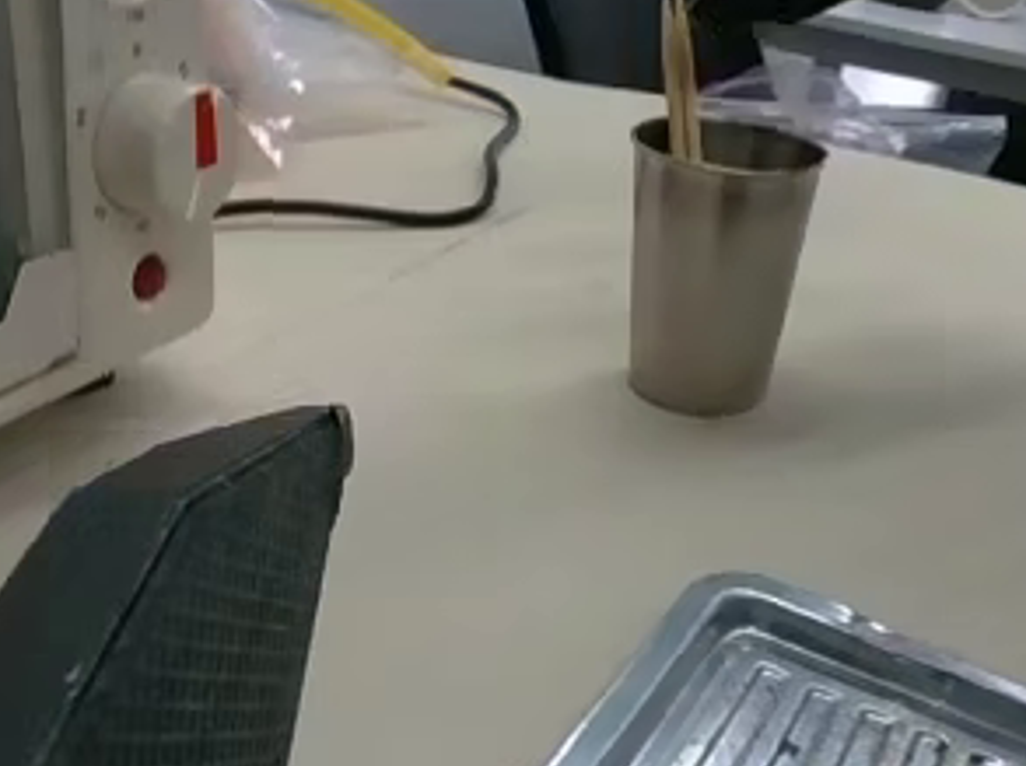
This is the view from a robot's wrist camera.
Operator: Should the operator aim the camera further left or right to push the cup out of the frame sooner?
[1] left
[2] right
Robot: 1
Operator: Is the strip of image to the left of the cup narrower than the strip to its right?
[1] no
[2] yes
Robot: 1
